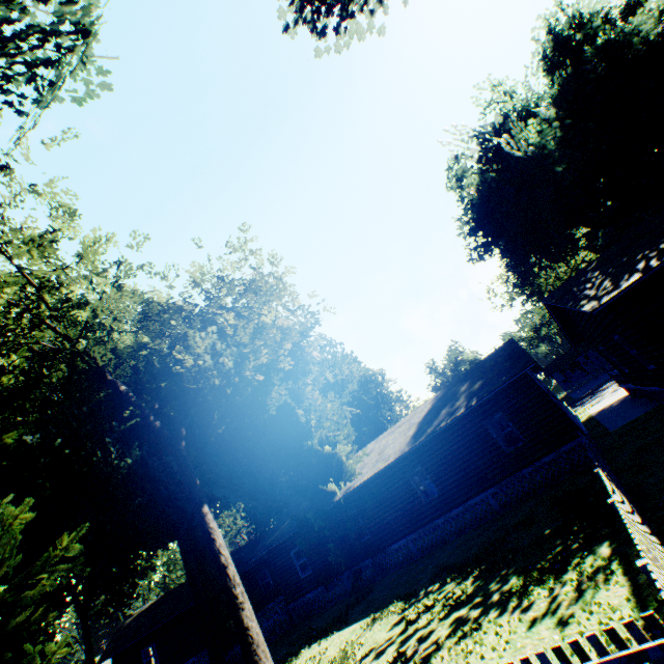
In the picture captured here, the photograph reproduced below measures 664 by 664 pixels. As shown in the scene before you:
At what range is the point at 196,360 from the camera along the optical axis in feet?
54.3

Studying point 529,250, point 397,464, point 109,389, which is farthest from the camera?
point 529,250

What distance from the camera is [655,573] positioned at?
12.3ft

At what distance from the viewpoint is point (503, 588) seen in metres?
8.72

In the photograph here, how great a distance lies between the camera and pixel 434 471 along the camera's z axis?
17.3m

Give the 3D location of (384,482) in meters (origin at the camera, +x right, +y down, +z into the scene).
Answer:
(2.94, 8.48, 18.66)

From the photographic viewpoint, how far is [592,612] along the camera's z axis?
5902mm

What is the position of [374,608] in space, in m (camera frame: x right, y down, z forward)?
(1.76, 11.60, 13.93)

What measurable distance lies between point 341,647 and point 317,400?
543 inches

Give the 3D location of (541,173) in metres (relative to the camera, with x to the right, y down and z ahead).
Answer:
(13.43, -10.16, 21.33)

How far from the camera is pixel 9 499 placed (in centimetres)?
1075

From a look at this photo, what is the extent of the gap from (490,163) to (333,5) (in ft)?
78.8

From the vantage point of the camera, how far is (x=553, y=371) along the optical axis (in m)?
64.6

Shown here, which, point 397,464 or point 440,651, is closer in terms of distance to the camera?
point 440,651

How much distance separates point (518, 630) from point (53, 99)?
17.7 m

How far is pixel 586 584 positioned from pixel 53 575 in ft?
45.0

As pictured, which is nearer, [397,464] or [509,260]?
[397,464]

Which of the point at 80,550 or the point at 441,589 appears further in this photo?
the point at 441,589

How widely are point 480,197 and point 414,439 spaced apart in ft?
77.2

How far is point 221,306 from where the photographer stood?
68.1 ft

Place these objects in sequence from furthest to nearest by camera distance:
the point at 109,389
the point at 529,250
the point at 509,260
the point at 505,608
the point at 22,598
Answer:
1. the point at 509,260
2. the point at 529,250
3. the point at 109,389
4. the point at 22,598
5. the point at 505,608

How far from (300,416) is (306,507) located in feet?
22.7

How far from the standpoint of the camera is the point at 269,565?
30.8 metres
